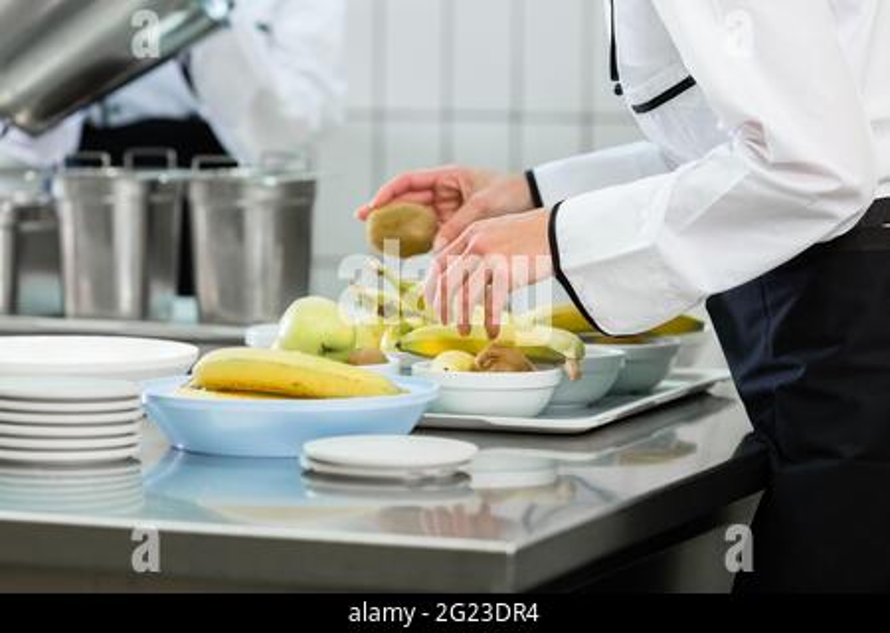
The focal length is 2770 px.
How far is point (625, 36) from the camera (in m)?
2.871
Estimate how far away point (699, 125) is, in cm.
291.3
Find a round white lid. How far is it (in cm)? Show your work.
Location: (390, 452)
Edge pixels: (305, 450), (475, 453)
Span in pixels = √((475 − 305)² + (453 − 450)²) = 170 px
Real span ≈ 15.3 cm
Depth = focal length × real span / span in pixels = 2770 × 15.3 / 170 = 249.3 cm
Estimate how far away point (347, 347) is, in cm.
288.6
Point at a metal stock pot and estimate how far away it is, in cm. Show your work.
Location: (252, 236)
Edge pixels: (240, 323), (266, 157)
Span in pixels = √((266 − 240)² + (323 − 157)²) = 168 px
Real span ≈ 25.7 cm
Depth = focal length × real span / span in pixels = 2770 × 25.7 / 168 = 423.7 cm
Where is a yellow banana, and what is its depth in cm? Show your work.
Location: (287, 374)
Edge pixels: (194, 368), (398, 388)
Span in pixels = √((398 − 194)² + (388 − 368)²) = 205 px
Real span ≈ 19.3 cm
Depth = focal length × real span / span in pixels = 2770 × 19.3 / 205 = 260.8 cm
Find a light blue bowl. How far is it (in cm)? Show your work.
Location: (277, 420)
Edge pixels: (155, 420), (424, 412)
Span in pixels = √((424 − 155)² + (420 − 412)²) = 269 px
Real span ≈ 25.1 cm
Depth = focal length × real span / span in pixels = 2770 × 25.1 / 269 = 258.5 cm
